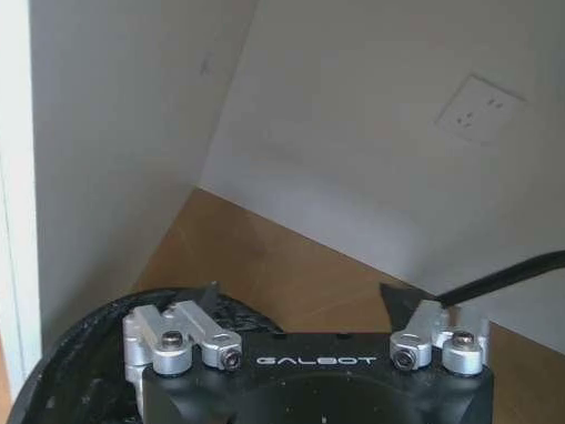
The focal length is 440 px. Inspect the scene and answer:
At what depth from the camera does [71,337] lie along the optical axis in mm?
345

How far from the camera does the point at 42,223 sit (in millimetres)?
265

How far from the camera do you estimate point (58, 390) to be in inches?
13.59

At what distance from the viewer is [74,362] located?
1.184ft

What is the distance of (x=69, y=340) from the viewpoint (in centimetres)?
34.3

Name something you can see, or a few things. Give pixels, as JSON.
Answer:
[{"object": "wall socket", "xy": [480, 109]}, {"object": "black bin", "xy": [63, 392]}]

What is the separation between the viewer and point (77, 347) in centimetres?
35.7
